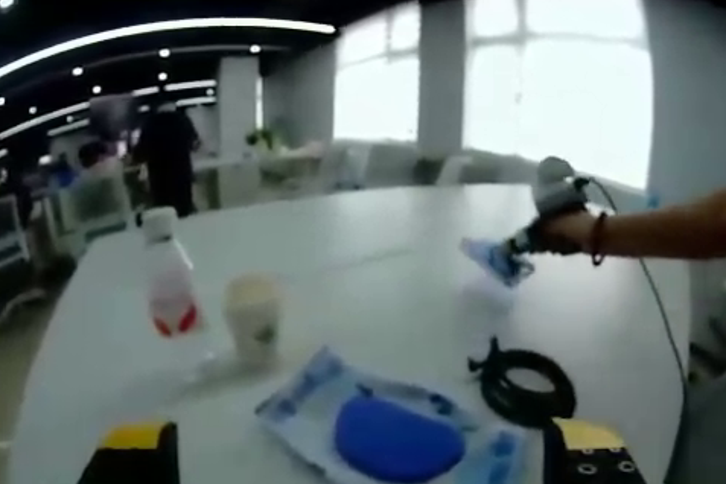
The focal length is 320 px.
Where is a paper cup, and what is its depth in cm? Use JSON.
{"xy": [254, 321], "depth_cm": 29.8}
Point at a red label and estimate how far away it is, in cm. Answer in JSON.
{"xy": [169, 291], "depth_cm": 24.9}
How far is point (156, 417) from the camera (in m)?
0.247
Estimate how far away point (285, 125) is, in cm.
536.5
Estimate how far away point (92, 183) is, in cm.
160.6
